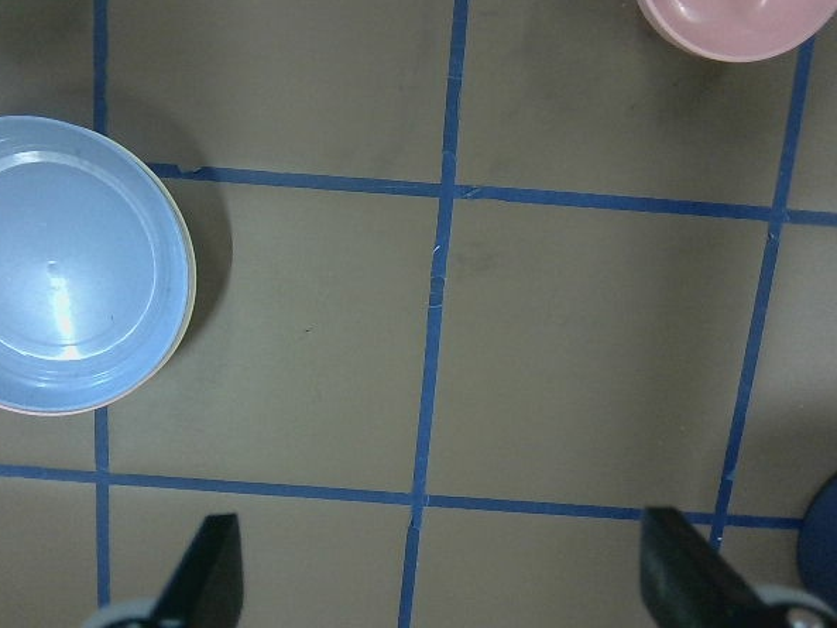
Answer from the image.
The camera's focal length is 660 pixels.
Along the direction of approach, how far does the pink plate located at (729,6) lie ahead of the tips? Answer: 30.1 cm
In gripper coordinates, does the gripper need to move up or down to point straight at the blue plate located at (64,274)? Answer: up
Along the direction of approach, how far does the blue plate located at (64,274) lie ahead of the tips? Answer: 31.9 cm
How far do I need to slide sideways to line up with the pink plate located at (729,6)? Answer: right by 21.4 cm
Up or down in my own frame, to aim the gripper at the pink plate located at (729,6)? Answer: up
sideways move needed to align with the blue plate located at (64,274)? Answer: left by 24.7 cm
